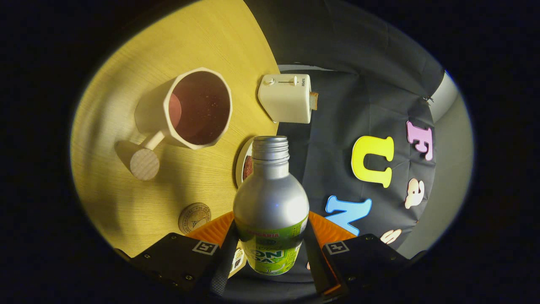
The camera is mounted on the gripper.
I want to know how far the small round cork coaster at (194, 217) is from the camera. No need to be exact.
22 centimeters.
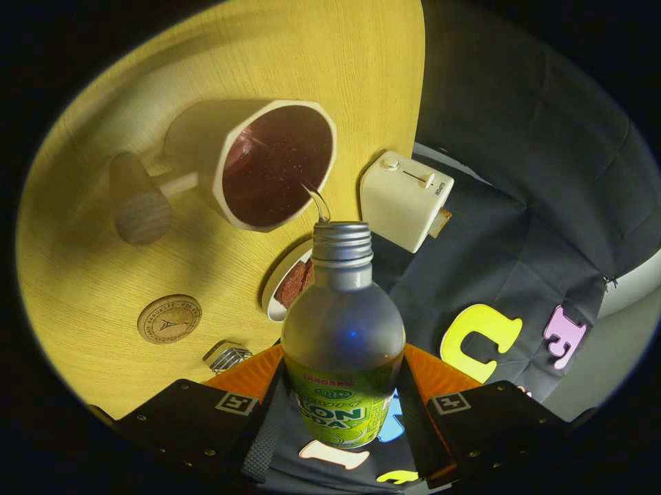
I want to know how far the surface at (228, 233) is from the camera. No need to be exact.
26 centimeters.
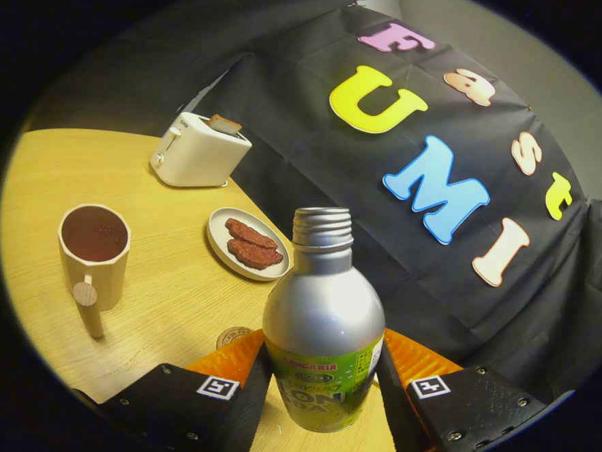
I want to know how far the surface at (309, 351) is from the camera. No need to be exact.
8 centimeters.
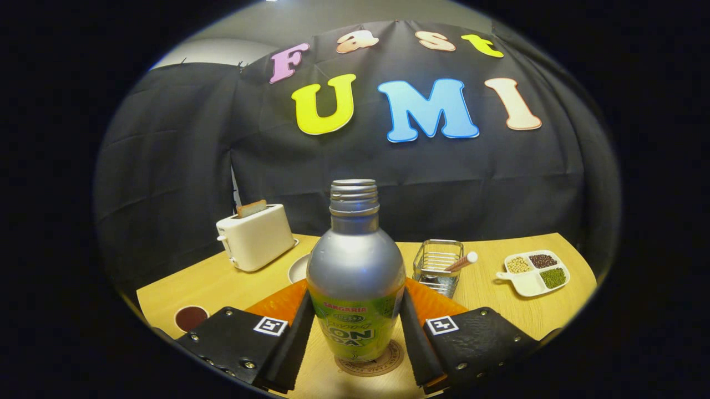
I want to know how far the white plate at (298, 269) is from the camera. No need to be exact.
39 centimeters.
